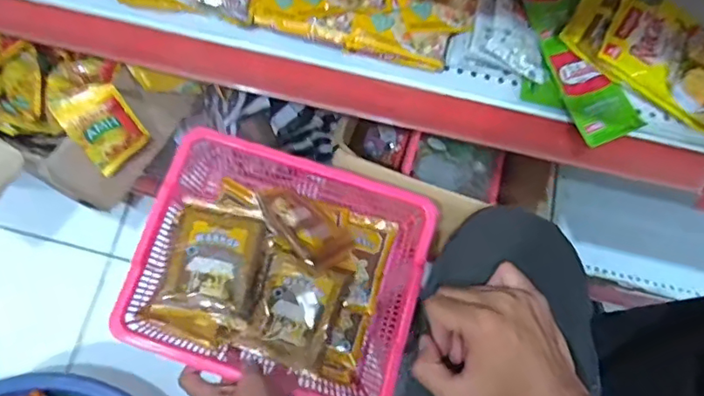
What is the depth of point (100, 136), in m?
0.63
